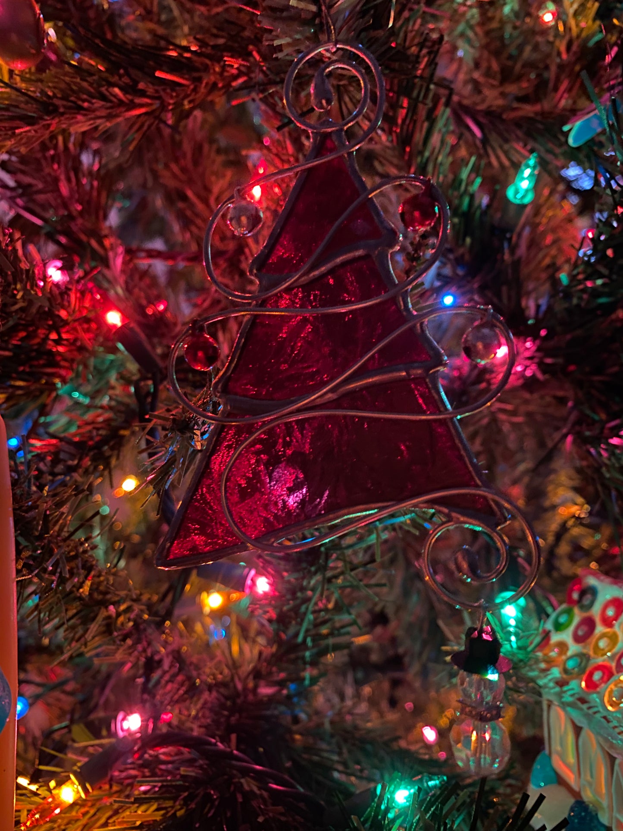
Q1. Quick one: is the stained glass tree ornament seen at (332,368) under 12 centimetres wide? Write 1 for yes and 0 for no.
A1. 1

Q2. Quick one: is the clear glass bead seen at (480,747) under 3 centimetres wide? Write 1 for yes and 0 for no.
A2. 1

Q3. The dangling charm seen at (480,705) length? Answer in a sentence.
A3. It measures roughly 3.4 centimetres.

Q4. need distance the dangling charm seen at (480,705) to the stained glass tree ornament seen at (332,368)
Tell me briefly.
A4. Approximately 8.5 centimetres.

Q5. For my depth test, please say which of the stained glass tree ornament seen at (332,368) and the teal light bulb seen at (524,183) is the farther object. Answer in a sentence.
A5. I think the teal light bulb.

Q6. Work out how far the clear glass bead seen at (480,747) is from the teal light bulb seen at (524,183). Answer in a sentence.
A6. The distance is about 16.8 centimetres.

